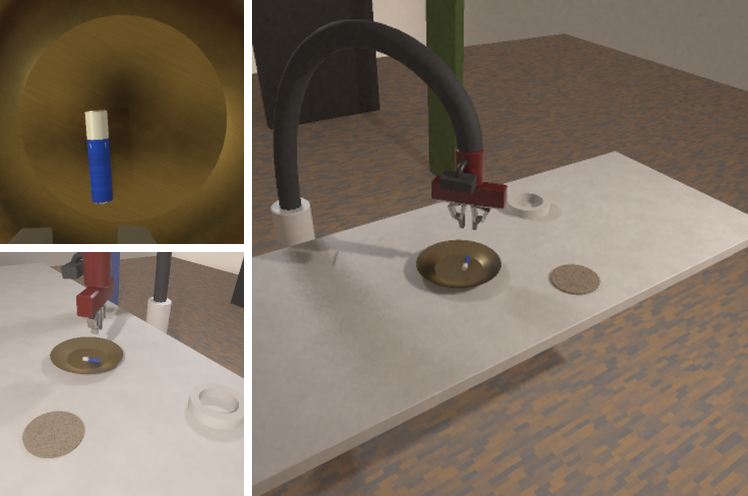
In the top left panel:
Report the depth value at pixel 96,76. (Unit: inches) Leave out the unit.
7.8

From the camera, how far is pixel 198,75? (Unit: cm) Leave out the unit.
19.8

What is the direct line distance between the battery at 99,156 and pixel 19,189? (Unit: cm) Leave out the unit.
4.4

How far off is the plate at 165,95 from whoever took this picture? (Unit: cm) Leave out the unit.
19.9

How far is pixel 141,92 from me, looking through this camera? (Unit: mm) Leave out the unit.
199

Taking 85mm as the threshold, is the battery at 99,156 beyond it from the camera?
yes

